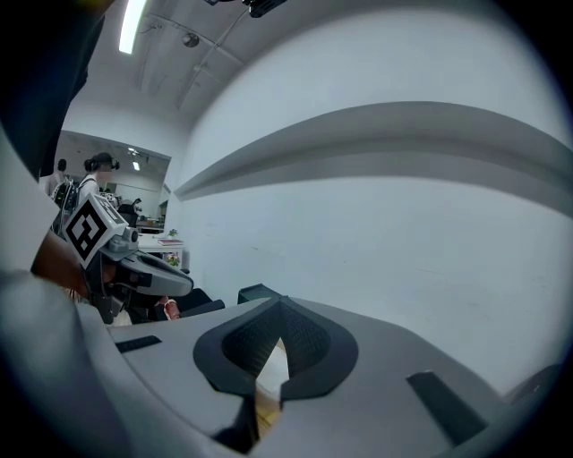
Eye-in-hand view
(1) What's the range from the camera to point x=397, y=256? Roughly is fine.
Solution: 328 millimeters
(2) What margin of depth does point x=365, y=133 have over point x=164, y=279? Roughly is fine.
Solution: 245 millimeters
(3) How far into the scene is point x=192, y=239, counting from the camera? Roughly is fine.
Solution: 1291 millimeters
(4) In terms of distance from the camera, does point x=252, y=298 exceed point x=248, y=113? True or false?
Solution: false
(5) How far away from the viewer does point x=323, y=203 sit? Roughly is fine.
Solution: 489 millimeters
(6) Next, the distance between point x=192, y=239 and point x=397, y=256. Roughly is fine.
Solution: 1645 millimeters
